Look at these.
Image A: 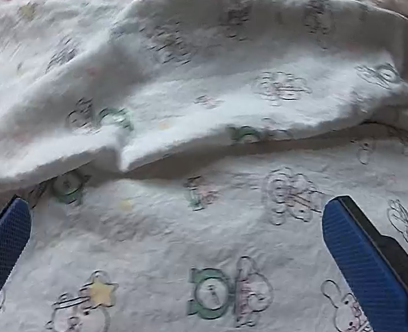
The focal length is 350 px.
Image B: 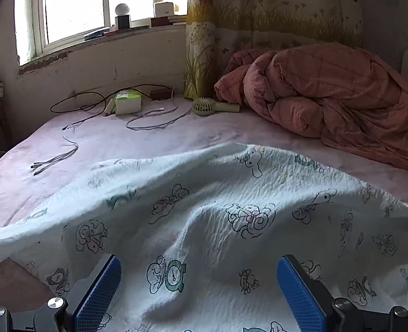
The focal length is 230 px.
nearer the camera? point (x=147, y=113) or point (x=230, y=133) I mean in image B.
point (x=230, y=133)
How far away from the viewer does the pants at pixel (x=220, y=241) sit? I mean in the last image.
210 mm
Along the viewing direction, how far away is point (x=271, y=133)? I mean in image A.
249 mm
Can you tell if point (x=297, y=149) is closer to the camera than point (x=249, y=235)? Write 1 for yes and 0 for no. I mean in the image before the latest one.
0
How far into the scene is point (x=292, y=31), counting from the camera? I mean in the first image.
319 mm
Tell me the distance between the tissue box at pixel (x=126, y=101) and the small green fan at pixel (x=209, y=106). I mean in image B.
299 mm
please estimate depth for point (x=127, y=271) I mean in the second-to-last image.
186 mm
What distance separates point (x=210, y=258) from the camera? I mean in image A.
201 mm
